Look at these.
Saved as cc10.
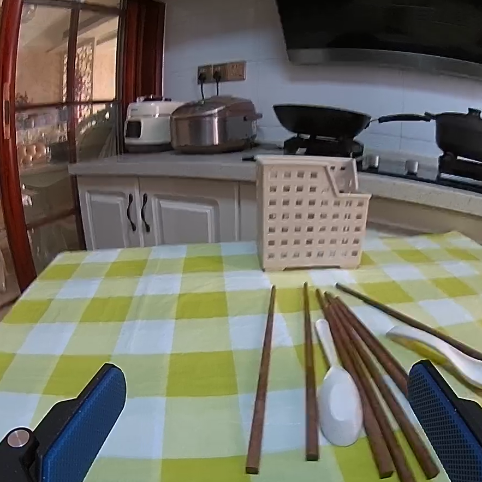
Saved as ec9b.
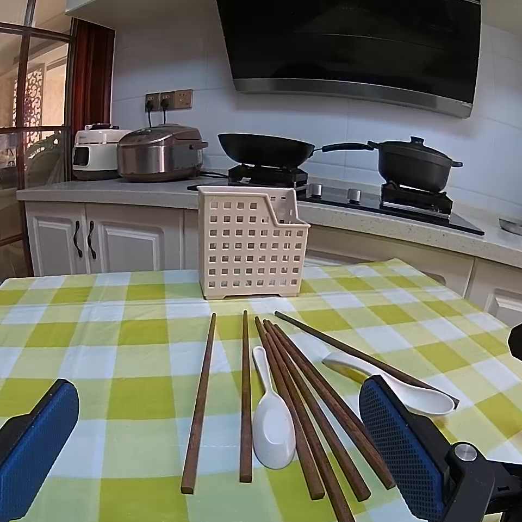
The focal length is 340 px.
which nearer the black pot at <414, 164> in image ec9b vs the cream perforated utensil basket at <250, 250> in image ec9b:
the cream perforated utensil basket
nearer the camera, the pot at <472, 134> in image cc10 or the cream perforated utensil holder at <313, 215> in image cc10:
the cream perforated utensil holder
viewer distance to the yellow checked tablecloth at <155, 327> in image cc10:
32.6 centimeters
